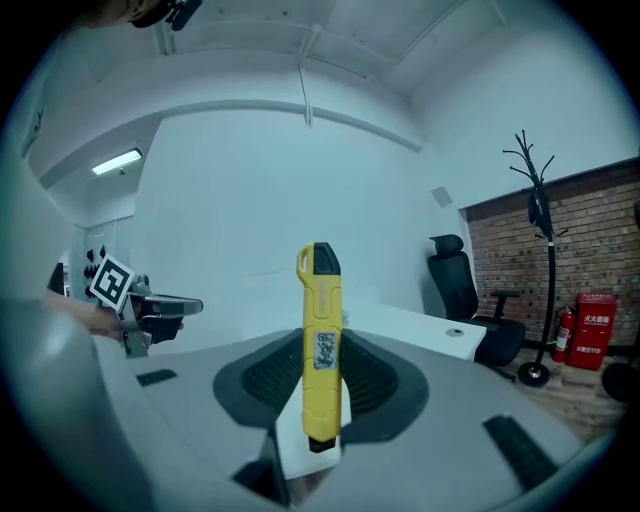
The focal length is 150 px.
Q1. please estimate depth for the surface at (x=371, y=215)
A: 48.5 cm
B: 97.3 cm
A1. B: 97.3 cm

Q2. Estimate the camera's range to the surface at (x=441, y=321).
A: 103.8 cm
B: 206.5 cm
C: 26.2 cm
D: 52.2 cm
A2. D: 52.2 cm

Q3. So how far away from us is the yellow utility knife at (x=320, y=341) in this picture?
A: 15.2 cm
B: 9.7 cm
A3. B: 9.7 cm

